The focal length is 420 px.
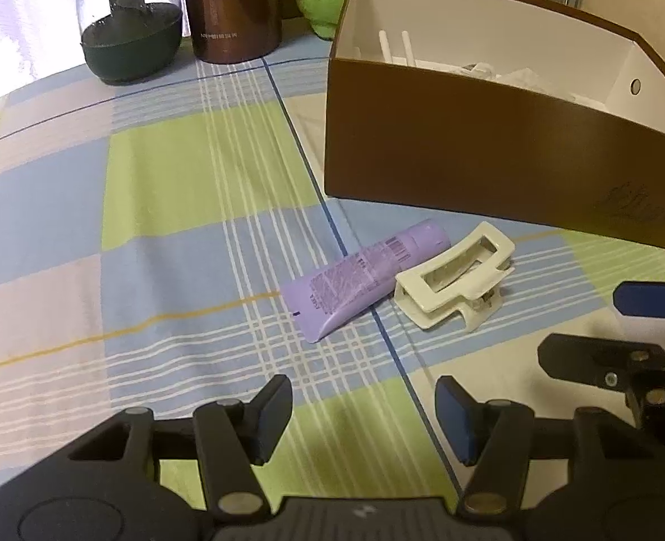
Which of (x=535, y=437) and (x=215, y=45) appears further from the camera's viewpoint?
(x=215, y=45)

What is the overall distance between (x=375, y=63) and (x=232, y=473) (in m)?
0.216

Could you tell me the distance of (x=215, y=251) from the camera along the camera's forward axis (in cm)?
28.6

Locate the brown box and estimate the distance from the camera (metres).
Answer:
[516, 149], 0.252 metres

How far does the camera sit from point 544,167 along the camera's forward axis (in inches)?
10.17

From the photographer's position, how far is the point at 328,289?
261mm

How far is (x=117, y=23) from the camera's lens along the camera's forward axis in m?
0.353

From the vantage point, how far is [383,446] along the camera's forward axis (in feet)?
0.713

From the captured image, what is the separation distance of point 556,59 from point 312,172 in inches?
13.23

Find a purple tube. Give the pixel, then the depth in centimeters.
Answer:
[361,278], 25.8 centimeters

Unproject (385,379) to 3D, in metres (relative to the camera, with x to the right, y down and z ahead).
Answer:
(0.031, 0.064, 0.240)

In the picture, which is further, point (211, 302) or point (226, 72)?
point (226, 72)

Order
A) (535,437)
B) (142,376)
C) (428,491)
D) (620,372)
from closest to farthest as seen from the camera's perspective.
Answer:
(535,437), (620,372), (428,491), (142,376)

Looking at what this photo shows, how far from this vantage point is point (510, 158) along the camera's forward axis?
10.15 inches

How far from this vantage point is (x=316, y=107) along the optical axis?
0.385 m

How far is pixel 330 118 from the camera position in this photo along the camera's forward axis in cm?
25.3

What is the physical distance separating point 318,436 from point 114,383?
129mm

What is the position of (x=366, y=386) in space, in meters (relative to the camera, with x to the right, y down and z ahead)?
(0.019, 0.067, 0.237)
